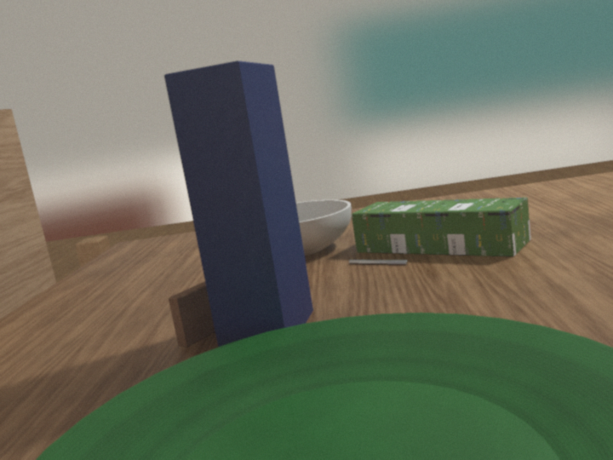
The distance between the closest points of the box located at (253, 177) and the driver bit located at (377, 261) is 108 mm.
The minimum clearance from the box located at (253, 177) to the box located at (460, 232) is 142 mm.
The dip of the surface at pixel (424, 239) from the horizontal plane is 90°.
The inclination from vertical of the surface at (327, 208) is 10°.
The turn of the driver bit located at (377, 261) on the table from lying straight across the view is 32°.
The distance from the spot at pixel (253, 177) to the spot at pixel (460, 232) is 227 mm.
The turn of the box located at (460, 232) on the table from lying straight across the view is 36°.
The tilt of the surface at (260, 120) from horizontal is 90°.
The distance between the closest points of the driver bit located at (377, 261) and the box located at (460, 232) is 28 mm.
